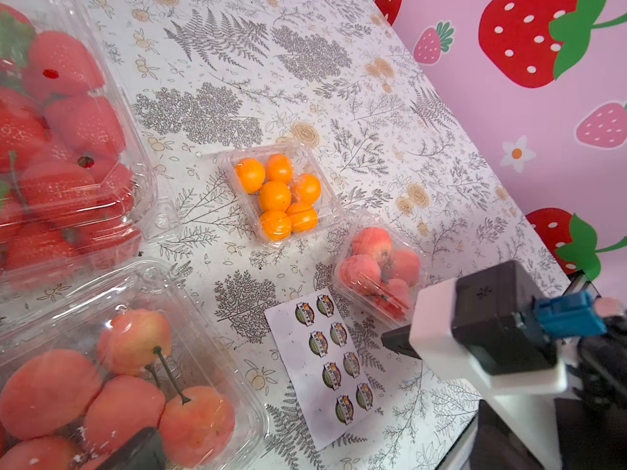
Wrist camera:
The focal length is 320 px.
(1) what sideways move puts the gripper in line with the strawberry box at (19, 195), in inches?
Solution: About 7 inches left, I think.
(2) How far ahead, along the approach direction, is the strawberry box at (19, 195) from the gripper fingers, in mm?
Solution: About 119 millimetres.
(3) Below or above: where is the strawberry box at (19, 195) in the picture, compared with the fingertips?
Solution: The strawberry box at (19, 195) appears above the fingertips in the picture.
